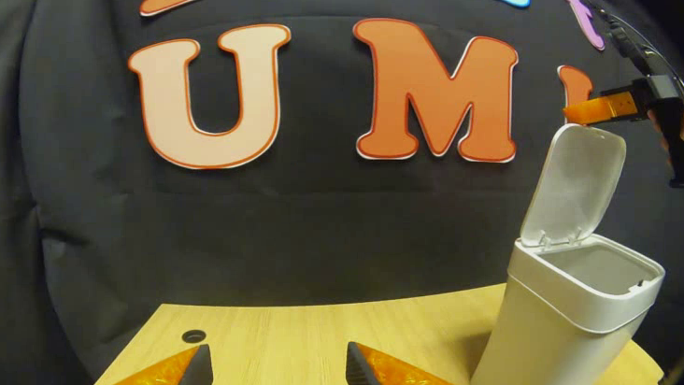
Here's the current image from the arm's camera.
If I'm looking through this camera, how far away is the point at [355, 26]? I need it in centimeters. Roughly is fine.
46 centimeters

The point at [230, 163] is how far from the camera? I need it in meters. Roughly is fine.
0.49 meters

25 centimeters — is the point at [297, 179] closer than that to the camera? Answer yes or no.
no

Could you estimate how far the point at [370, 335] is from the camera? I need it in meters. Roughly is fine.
0.57 meters

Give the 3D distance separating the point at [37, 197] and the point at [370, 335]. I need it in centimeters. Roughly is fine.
74 centimeters

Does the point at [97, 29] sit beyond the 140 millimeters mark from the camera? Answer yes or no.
yes

